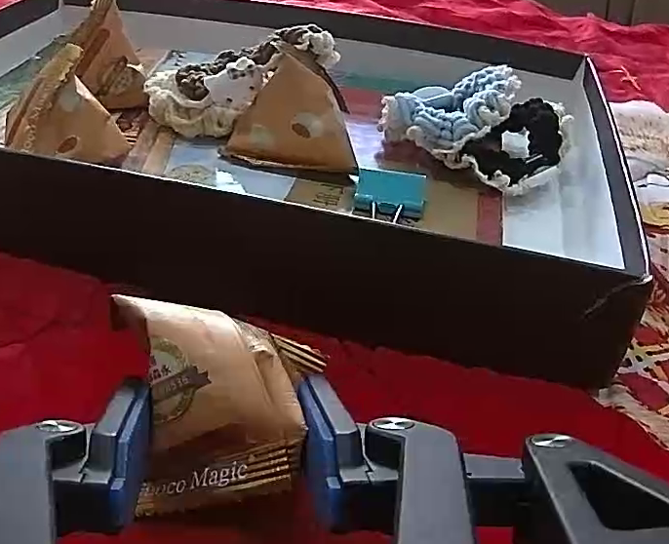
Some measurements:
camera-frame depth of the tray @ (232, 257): 8.4 inches
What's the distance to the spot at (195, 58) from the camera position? 15.4 inches
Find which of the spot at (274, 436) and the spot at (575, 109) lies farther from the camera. the spot at (575, 109)
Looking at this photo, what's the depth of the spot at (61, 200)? 8.6 inches
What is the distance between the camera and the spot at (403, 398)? 7.9 inches
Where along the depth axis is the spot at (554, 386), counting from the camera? 8.2 inches
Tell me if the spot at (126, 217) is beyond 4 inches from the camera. yep
